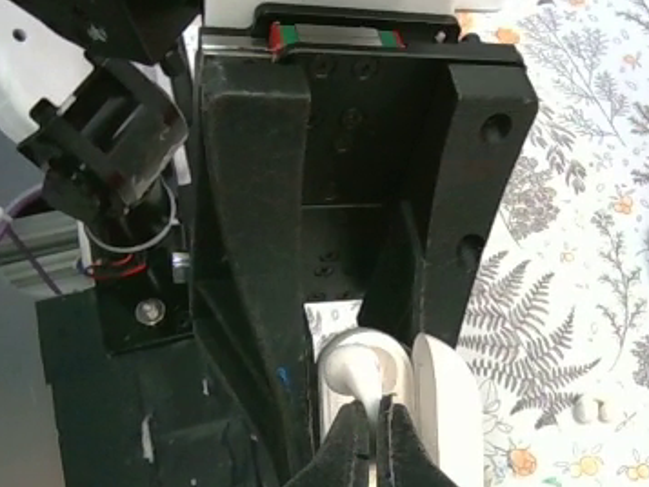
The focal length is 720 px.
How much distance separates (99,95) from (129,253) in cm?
13.7

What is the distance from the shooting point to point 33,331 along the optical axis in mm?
508

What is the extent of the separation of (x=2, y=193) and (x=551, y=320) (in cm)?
42.0

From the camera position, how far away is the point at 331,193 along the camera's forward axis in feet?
0.64

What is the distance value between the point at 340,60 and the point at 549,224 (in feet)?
1.35

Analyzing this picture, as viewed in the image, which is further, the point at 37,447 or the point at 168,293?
the point at 168,293

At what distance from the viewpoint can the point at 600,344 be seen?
48.5cm

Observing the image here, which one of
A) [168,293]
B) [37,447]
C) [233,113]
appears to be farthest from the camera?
[168,293]

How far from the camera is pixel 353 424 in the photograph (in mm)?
126

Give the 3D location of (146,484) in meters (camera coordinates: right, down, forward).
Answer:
(-0.113, 0.153, 0.450)

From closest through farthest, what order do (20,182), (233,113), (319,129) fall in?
1. (233,113)
2. (319,129)
3. (20,182)

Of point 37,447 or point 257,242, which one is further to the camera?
point 37,447

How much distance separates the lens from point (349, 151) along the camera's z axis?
0.18m

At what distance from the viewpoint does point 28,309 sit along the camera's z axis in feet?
1.69

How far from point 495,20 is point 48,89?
0.40 metres

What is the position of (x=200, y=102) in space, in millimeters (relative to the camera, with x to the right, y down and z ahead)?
(-25, -28, 153)

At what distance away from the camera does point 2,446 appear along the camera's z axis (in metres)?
0.47

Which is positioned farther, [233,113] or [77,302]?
[77,302]

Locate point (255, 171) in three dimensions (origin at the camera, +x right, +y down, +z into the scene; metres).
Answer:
(-0.015, -0.015, 0.160)

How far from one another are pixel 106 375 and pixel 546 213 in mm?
340

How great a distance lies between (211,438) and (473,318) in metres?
0.20

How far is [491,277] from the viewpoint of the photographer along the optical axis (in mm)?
515

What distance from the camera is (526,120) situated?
6.63 inches
